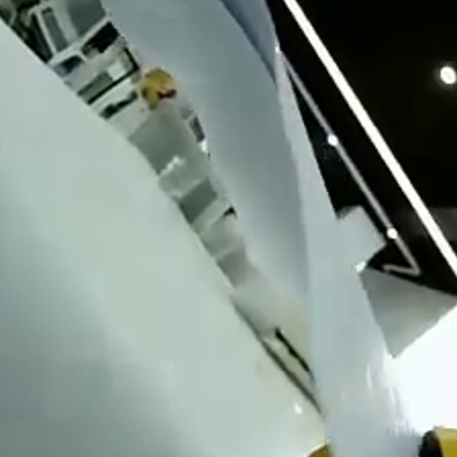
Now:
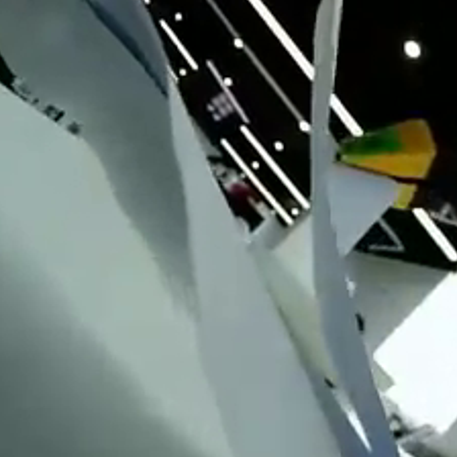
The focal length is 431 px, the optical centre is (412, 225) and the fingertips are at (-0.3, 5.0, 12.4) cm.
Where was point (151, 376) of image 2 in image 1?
[171, 384]
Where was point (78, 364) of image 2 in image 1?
[105, 368]
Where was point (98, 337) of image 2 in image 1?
[127, 342]
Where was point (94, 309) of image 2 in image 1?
[124, 311]
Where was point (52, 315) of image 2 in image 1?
[84, 315]
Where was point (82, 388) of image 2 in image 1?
[106, 393]
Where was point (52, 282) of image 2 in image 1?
[86, 281]
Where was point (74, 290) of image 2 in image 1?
[106, 291]
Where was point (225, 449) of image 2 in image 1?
out of view
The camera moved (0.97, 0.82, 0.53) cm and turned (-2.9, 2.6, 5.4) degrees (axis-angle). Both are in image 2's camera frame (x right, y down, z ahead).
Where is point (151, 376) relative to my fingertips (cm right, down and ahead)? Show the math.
In image 1: (171, 384)
Lens distortion: too large to triangulate
Depth: about 21.5 cm
Right of the camera: about -15.8 cm
Down from the camera: about 9.1 cm
Offset = (right, down, depth) - fingertips = (-15.8, 9.1, 21.5) - (-0.3, 5.0, 12.4) = (-15.5, 4.1, 9.1) cm
Would closing now pinch that exact spot? no
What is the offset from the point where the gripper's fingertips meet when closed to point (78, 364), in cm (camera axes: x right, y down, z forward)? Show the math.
In image 1: (105, 368)
Lens distortion: too large to triangulate
Depth: about 14.3 cm
Right of the camera: about -15.0 cm
Down from the camera: about 6.2 cm
Offset = (right, down, depth) - fingertips = (-15.0, 6.2, 14.3) - (-0.3, 5.0, 12.4) = (-14.7, 1.2, 1.9) cm
Would closing now pinch that exact spot? no
